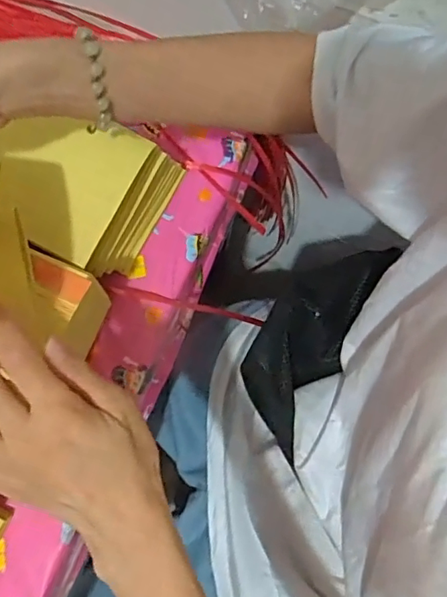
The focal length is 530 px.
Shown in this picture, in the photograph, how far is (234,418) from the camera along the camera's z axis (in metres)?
0.589

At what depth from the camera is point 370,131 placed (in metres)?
0.324

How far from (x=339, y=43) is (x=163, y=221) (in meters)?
0.230

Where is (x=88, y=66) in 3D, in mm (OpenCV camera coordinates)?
(-78, -135, 292)

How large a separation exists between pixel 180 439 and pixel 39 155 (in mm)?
372

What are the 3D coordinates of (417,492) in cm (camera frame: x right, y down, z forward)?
(9.7, 9.4, 28.2)

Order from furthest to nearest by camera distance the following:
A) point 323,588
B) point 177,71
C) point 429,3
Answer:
point 323,588 > point 429,3 > point 177,71

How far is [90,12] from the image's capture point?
530 mm

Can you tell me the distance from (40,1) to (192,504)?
57.2cm

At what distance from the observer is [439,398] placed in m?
0.274

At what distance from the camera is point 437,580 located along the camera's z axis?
0.253m

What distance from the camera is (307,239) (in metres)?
0.828

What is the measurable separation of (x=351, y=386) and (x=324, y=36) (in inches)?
10.62

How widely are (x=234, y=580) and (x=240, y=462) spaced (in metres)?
0.107

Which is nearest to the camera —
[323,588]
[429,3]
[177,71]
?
[177,71]

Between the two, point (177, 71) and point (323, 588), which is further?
point (323, 588)

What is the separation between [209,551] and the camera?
1.945ft

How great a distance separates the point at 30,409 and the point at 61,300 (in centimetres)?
9.0

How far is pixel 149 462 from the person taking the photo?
0.325 metres

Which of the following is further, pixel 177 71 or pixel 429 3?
pixel 429 3

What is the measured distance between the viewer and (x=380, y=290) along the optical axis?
41.2 cm

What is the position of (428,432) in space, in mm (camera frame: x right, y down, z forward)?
(103, 65, 279)
